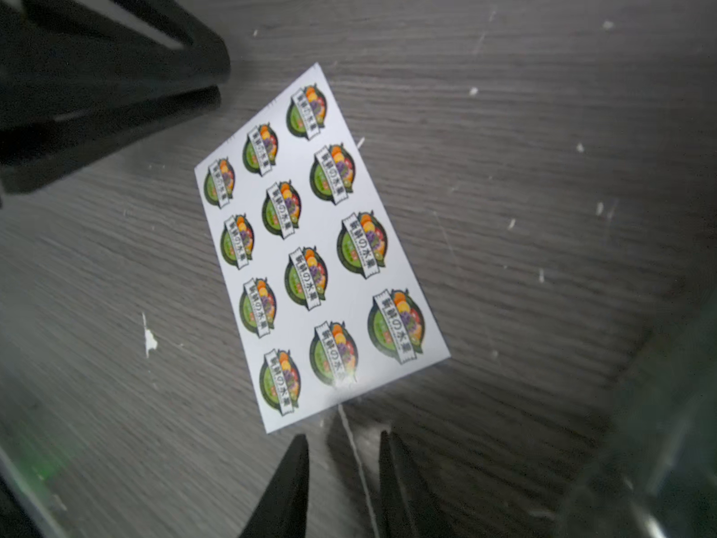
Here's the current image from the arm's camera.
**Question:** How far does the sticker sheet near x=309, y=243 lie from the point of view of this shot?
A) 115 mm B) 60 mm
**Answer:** A

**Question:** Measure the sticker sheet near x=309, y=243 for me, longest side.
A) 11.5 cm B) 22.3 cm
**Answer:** A

